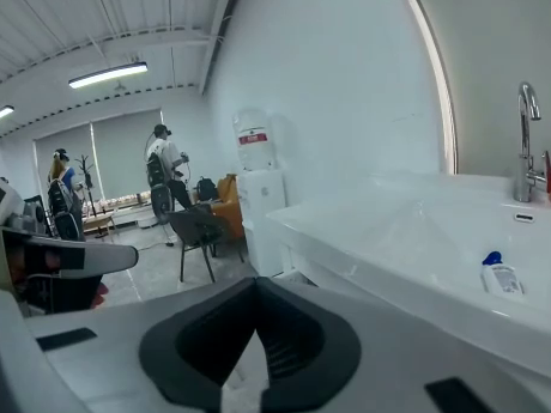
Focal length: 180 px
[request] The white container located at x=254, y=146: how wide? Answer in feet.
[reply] 0.7 feet
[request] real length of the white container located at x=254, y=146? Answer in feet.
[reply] 1.5 feet
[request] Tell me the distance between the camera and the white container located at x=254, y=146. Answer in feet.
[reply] 4.2 feet
